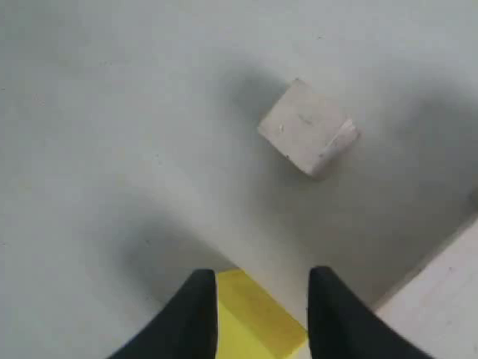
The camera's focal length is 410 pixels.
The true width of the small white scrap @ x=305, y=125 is 0.049 metres.
